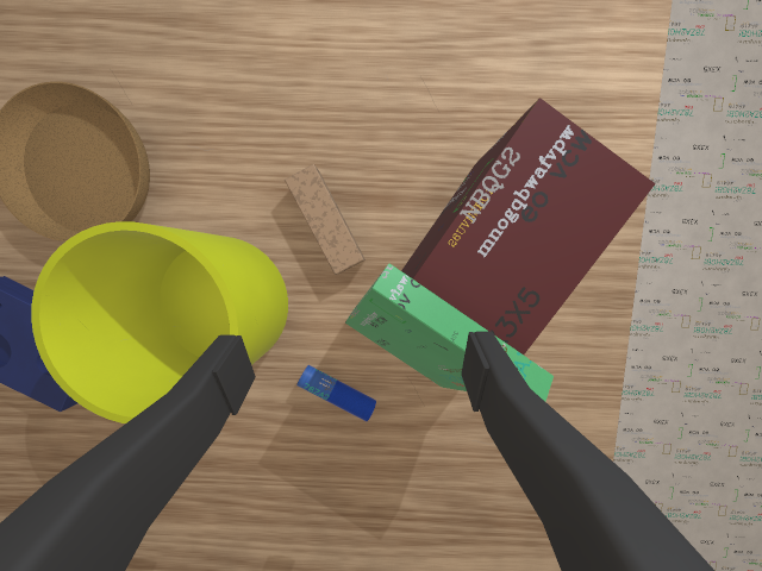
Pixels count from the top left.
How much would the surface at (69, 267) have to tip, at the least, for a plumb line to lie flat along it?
0°
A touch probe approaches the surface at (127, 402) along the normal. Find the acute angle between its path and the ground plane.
0°
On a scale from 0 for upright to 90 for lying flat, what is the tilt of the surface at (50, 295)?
0°
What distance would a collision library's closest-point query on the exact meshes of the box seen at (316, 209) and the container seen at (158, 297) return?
43 millimeters
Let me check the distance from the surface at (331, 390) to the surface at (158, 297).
163 millimeters
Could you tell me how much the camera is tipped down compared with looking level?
84°
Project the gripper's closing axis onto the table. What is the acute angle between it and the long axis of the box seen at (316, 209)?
64°
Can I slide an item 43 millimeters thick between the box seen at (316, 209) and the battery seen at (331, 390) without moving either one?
yes
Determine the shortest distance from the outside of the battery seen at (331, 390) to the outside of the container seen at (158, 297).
33 millimeters
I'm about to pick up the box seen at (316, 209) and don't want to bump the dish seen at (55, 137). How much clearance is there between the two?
105 millimeters
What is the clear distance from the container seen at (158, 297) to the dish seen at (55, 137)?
33 millimeters
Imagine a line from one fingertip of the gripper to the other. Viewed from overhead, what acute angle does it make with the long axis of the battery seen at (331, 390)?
30°
